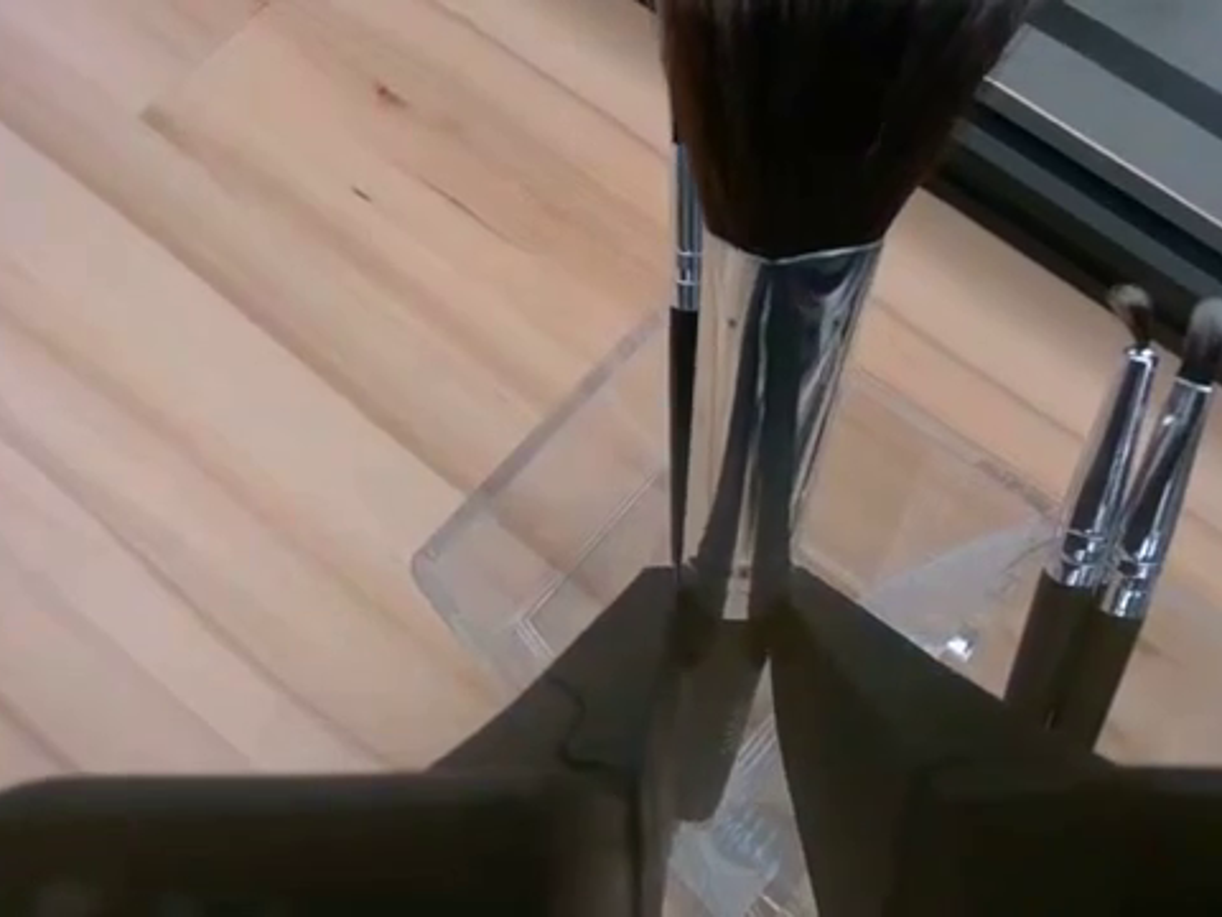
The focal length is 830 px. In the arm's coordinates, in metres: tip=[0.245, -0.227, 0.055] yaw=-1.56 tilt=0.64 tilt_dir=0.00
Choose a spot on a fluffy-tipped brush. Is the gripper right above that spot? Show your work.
Fluffy-tipped brush: pixel (823, 103)
Spot straight below the gripper: (729, 601)
Offset right in the image ≈ 0.001 m
Offset up in the image ≈ 0.029 m
Image right, in the arm's axes = (cos(yaw), sin(yaw)) = (cos(-1.56), sin(-1.56)) = (0.011, -1.000)
Image up, in the arm's axes = (-sin(yaw), cos(yaw)) = (1.000, 0.011)
Move = offset right × image right + offset up × image up = 0.001 × (0.011, -1.000) + 0.029 × (1.000, 0.011) = (0.029, -0.001) m
Target = tip + move = (0.245, -0.227) + (0.029, -0.001) = (0.274, -0.228) m
Length of the move = √(0.029² + (-0.001)²) = 0.029 m
Lined up (within 0.02 m)? 0.029 ≥ 0.02, so no
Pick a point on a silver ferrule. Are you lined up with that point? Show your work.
Silver ferrule: pixel (772, 383)
Spot straight below the gripper: (729, 601)
Offset right in the image ≈ 0.000 m
Offset up in the image ≈ 0.016 m
Image right, in the arm's axes = (cos(yaw), sin(yaw)) = (cos(-1.56), sin(-1.56)) = (0.011, -1.000)
Image up, in the arm's axes = (-sin(yaw), cos(yaw)) = (1.000, 0.011)
Move = offset right × image right + offset up × image up = 0.000 × (0.011, -1.000) + 0.016 × (1.000, 0.011) = (0.016, 0.000) m
Target = tip + move = (0.245, -0.227) + (0.016, 0.000) = (0.261, -0.227) m
Length of the move = √(0.016² + 0.000²) = 0.016 m
Lined up (within 0.02 m)? 0.016 < 0.02, so yes
